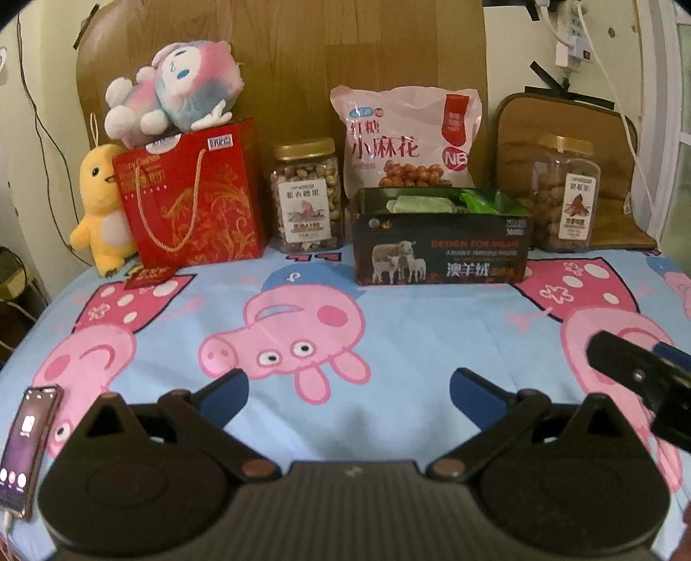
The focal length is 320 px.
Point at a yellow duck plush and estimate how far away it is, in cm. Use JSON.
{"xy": [104, 228], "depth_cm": 39.4}
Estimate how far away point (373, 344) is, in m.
0.274
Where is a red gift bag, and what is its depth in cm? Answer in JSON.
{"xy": [188, 190], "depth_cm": 37.1}
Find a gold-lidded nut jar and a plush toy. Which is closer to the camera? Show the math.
Gold-lidded nut jar: pixel (305, 182), depth ≈ 38.9 cm
Plush toy: pixel (193, 80), depth ≈ 30.4 cm
Comparison: 30.4 < 38.9
Closer to the camera: plush toy
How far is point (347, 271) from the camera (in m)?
0.385
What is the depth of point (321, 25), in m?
0.355
